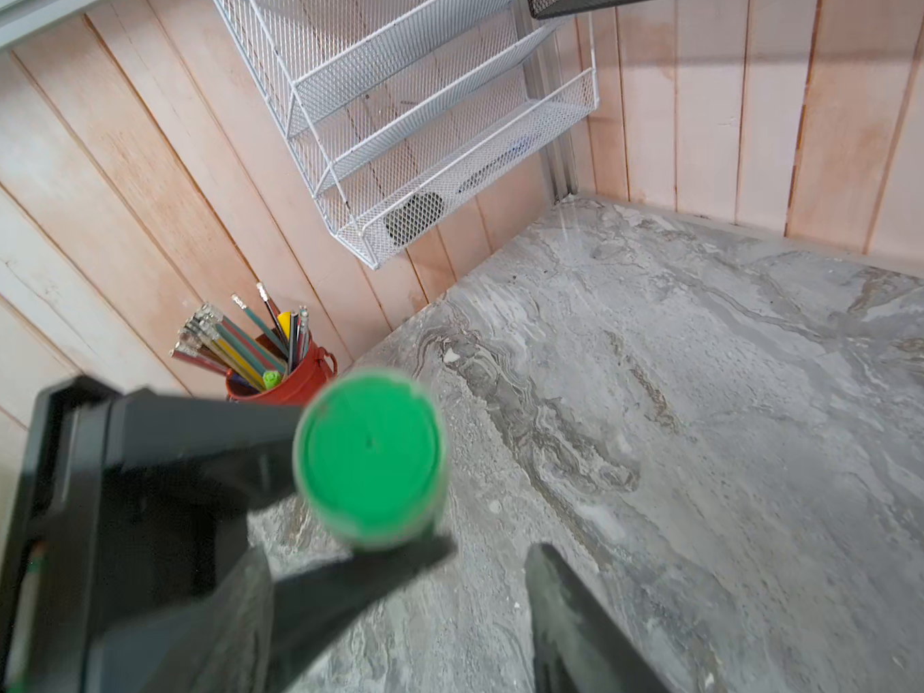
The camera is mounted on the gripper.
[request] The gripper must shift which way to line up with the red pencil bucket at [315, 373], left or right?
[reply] Left.
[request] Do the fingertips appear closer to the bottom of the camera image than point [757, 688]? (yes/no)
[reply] No.
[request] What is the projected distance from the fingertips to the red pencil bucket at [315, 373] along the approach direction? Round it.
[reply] About 31 centimetres.
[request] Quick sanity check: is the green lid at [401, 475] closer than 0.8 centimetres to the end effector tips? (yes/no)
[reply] No.
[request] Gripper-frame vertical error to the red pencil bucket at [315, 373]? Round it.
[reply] 16 centimetres down.
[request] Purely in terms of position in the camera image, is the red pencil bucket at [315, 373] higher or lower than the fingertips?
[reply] Higher.
